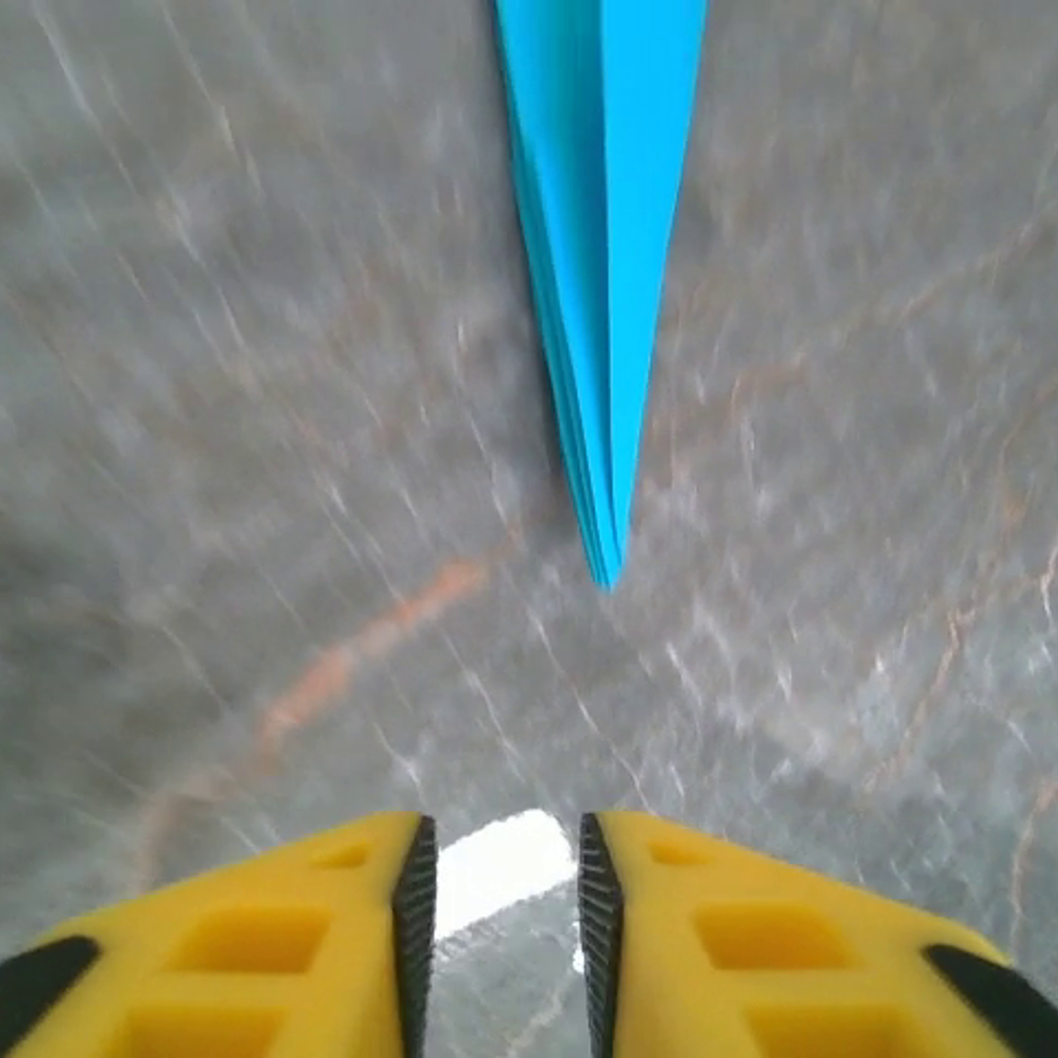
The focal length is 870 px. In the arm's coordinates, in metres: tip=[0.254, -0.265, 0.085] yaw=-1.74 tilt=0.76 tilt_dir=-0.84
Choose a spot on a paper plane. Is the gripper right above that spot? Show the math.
Paper plane: pixel (598, 71)
Going straight down, the gripper lands at: (305, 765)
Gap right in the image ≈ 0.060 m
Gap up in the image ≈ 0.147 m
Image right, in the arm's axes = (cos(yaw), sin(yaw)) = (cos(-1.74), sin(-1.74)) = (-0.168, -0.986)
Image up, in the arm's axes = (-sin(yaw), cos(yaw)) = (0.986, -0.168)
Move = gap right * image right + gap up * image up = 0.060 * (-0.168, -0.986) + 0.147 * (0.986, -0.168) = (0.135, -0.084) m
New position = tip + move = (0.254, -0.265) + (0.135, -0.084) = (0.389, -0.349) m
Distance to move = sqrt(0.135^2 + (-0.084)^2) = 0.159 m
Lined up (within 0.02 m)? 0.159 >= 0.02, so no
